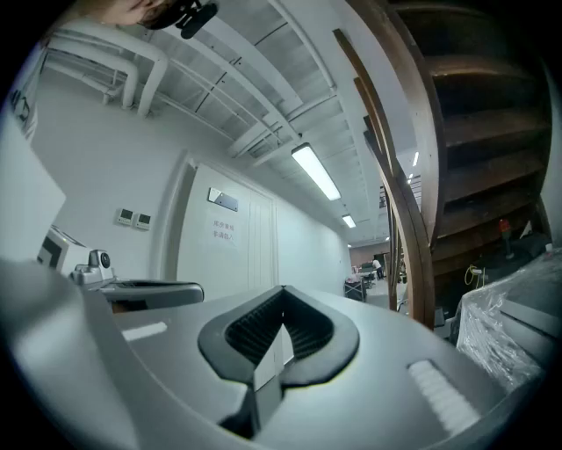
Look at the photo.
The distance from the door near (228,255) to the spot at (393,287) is 2451 mm.
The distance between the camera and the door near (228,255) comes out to 939 mm.
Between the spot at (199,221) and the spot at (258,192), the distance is 728 mm.
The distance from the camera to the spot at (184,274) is 644 mm.
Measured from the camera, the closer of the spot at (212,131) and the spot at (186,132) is the spot at (186,132).
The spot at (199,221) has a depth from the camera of 797 mm.
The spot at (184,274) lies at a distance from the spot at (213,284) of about 208 mm.
